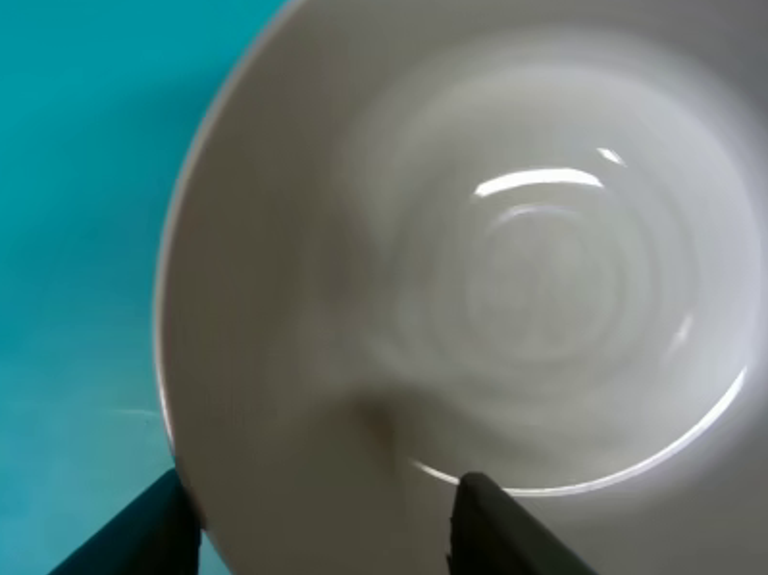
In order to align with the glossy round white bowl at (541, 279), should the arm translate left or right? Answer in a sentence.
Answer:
From the hand's current position, the glossy round white bowl at (541, 279) is to the right.
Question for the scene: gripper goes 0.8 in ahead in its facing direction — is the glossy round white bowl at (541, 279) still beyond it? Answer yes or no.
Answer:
yes
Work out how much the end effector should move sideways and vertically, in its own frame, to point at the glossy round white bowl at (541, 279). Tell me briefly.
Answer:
Go 1.6 in right and 0.8 in up.
